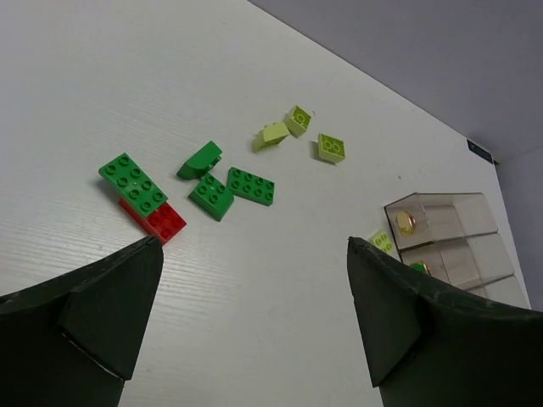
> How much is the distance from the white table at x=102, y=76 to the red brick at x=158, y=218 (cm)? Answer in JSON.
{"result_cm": 18.3}
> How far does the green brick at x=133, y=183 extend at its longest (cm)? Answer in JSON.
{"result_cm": 6.3}
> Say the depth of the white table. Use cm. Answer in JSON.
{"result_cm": 37.7}
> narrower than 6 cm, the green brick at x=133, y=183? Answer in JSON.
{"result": true}
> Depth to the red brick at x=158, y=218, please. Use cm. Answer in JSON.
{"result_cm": 33.7}
